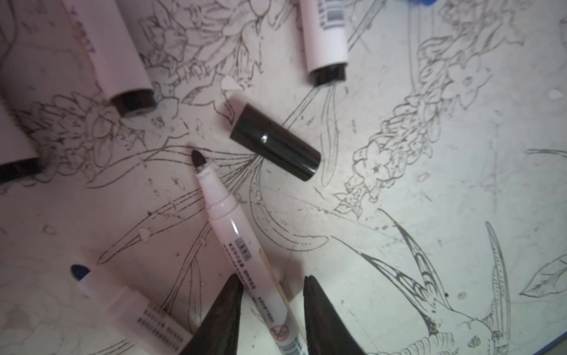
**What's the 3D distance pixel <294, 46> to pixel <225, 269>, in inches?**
3.7 in.

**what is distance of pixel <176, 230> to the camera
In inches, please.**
3.4 in.

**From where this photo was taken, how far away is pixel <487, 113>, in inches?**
3.6 in.

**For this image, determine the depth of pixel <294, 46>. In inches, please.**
3.0 in.

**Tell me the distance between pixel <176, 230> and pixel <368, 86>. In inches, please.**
3.9 in.

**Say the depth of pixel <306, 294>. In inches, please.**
3.6 in.

